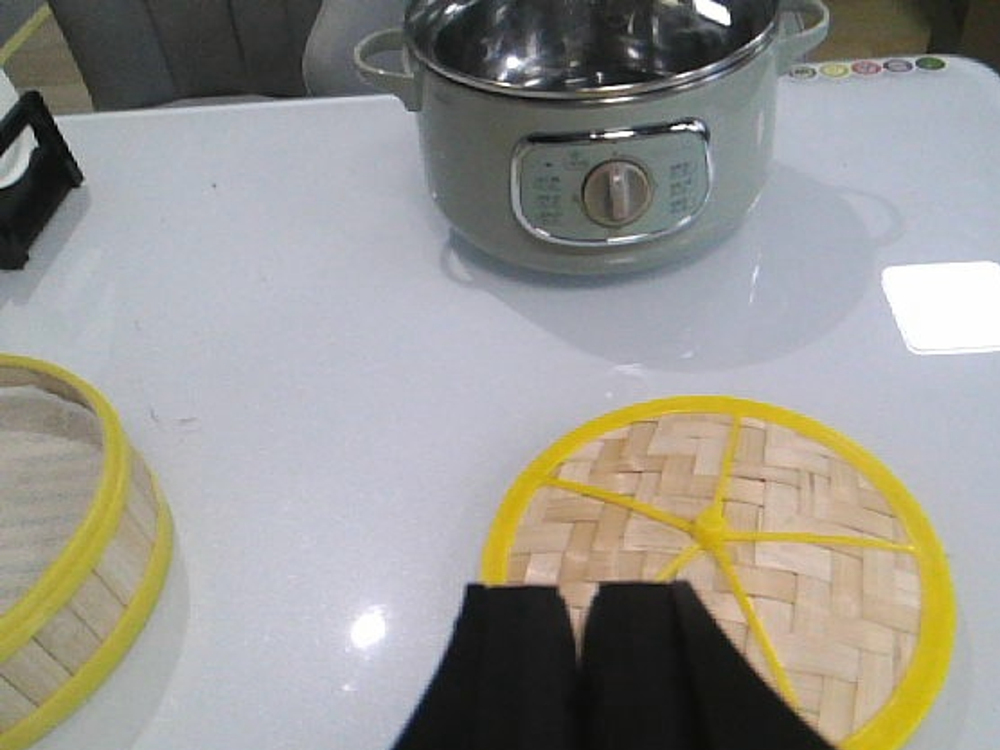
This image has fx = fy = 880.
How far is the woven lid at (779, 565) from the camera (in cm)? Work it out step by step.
True size ~ 21.4 cm
Edges: (540, 455), (950, 644)
Apparent size = sqrt((950 - 540)**2 + (644 - 455)**2) = 451 px
Distance = focal length * true size / apparent size = 880 * 21.4 / 451 = 41.8 cm
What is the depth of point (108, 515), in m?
0.409
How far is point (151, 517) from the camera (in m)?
0.452
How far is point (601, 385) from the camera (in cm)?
53.7
